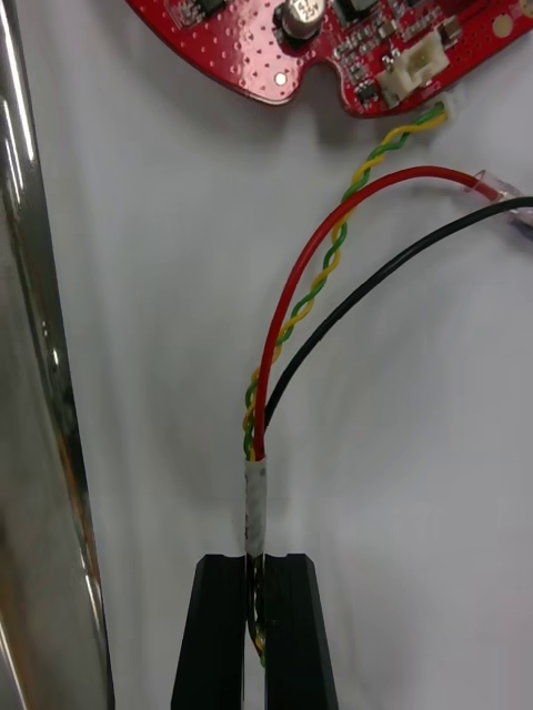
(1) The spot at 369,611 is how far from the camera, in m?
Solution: Its depth is about 0.122 m.
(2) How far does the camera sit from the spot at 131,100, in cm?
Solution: Around 8.7 cm.
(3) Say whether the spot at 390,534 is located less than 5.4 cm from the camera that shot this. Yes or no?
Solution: no
